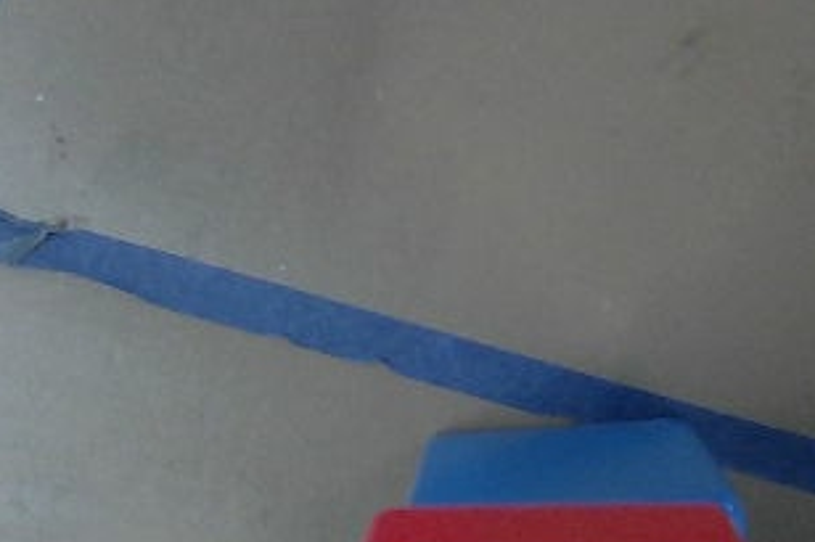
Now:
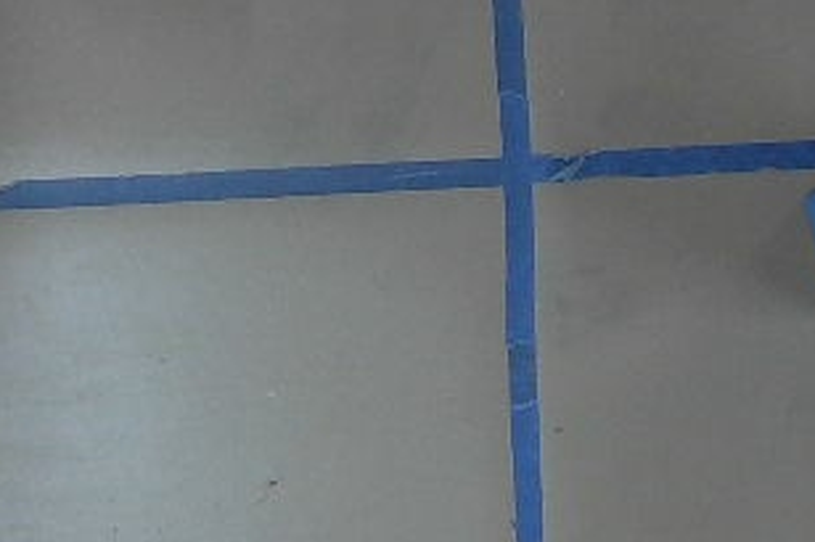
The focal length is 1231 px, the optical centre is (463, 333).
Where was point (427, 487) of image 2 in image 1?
out of view
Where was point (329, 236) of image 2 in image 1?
out of view
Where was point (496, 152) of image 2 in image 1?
out of view
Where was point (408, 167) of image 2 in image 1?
out of view
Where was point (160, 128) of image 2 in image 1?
out of view
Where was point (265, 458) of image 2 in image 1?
out of view
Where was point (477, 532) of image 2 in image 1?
out of view
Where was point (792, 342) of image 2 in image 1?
out of view
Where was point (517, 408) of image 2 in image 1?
out of view
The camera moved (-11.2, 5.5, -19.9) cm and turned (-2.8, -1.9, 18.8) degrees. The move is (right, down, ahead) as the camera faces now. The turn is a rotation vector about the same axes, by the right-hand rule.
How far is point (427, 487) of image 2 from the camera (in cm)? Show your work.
Same point in image 1: out of view, so can't triangulate
Estimated depth ≈ 44.8 cm
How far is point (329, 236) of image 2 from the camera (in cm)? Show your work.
Same point in image 1: out of view, so can't triangulate
Estimated depth ≈ 42.9 cm
